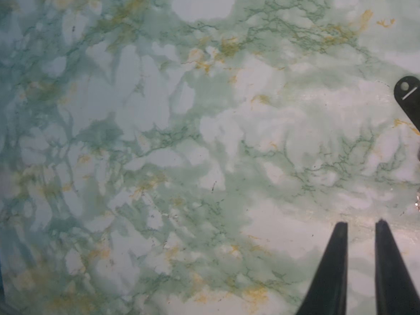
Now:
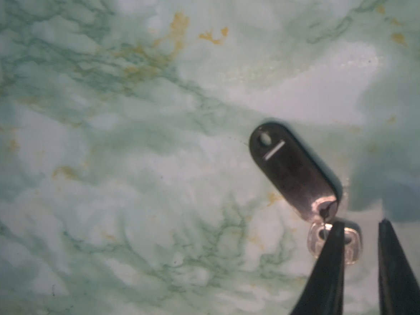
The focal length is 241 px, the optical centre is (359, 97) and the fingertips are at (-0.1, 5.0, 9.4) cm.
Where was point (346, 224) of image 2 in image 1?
out of view
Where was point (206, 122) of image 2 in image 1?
[366, 71]
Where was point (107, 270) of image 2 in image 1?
[262, 171]
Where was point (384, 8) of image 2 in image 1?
out of view
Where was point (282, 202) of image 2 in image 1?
[403, 125]
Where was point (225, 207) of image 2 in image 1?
[362, 127]
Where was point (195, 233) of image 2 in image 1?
[336, 145]
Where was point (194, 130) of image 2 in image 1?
[357, 76]
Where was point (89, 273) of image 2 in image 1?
[247, 173]
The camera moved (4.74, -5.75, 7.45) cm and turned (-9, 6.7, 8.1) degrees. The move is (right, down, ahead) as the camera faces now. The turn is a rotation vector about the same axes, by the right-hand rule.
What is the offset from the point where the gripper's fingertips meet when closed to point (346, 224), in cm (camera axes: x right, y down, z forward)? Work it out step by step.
In image 1: out of view, so can't triangulate
Estimated depth ≈ 10.7 cm
Right of the camera ≈ -0.6 cm
Down from the camera ≈ 5.3 cm
From the fingertips = (right, down, depth) - fingertips = (-0.6, 5.3, 10.7) - (-0.1, 5.0, 9.4) = (-0.5, 0.3, 1.3) cm
Between the fingers? maybe
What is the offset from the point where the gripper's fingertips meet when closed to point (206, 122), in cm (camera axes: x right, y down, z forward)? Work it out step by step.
In image 1: (366, 71)
Lens distortion: small
Without the rotation = (366, 71) rotated by (9, -6.7, -8.1) degrees = (331, 33)
Disparity in x = 331 - 206 = 125 px
Pixels from centre = 331 - 359 = -28 px
Depth = (focal length × move right - pixels from centre × move ahead) / disparity = (241 × 4.74 - (-28) × 7.45) / 125 = (1142.34 - (-208.6)) / 125 = 1350.94 / 125 = 10.8 cm
Right of the camera = (x - centre x) × depth / focal length = (206 - 359) × 10.8 / 241 = -6.9 cm
Down from the camera = (y - centre y) × depth / focal length = (122 - 97) × 10.8 / 241 = 1.1 cm
From the fingertips = (right, down, depth) - fingertips = (-6.9, 1.1, 10.8) - (-0.1, 5.0, 9.4) = (-6.8, -3.9, 1.4) cm
Between the fingers? no
